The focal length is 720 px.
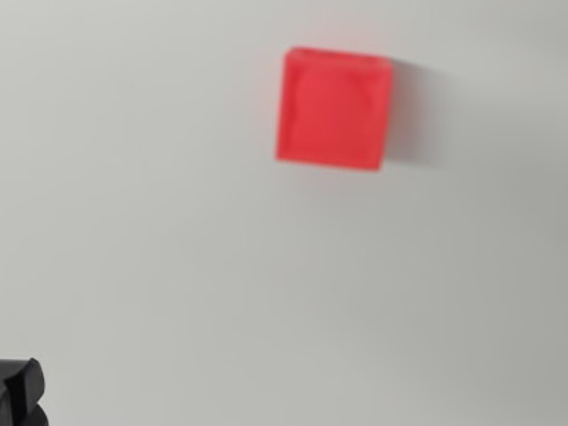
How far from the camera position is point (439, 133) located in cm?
40.4

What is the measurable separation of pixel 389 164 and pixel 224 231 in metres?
0.10

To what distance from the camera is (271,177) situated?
1.376ft

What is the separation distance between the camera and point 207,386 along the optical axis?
1.519ft

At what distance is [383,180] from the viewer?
1.359ft

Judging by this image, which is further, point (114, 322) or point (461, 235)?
point (114, 322)

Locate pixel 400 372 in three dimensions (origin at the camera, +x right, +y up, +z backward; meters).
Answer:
(0.073, -0.100, -0.450)

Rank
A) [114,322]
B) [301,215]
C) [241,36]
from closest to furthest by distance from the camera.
[241,36] → [301,215] → [114,322]

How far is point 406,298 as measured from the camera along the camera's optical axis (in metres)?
0.43

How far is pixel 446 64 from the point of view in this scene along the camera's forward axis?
0.39 m

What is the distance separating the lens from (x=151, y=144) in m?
0.42

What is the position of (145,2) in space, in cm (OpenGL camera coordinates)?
(-7.4, 11.4, -39.6)

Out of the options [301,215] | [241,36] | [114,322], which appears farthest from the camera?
[114,322]

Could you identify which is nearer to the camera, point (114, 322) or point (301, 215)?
point (301, 215)

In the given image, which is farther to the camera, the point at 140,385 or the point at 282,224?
the point at 140,385

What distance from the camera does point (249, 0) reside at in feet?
1.28

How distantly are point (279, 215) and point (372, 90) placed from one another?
107mm

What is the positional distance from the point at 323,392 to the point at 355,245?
100mm

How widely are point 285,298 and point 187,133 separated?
0.378 feet

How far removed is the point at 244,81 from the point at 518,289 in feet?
0.67

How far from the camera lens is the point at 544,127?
1.304ft

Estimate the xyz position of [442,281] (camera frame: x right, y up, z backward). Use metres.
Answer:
(0.095, -0.041, -0.430)

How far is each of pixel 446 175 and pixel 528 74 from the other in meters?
0.07
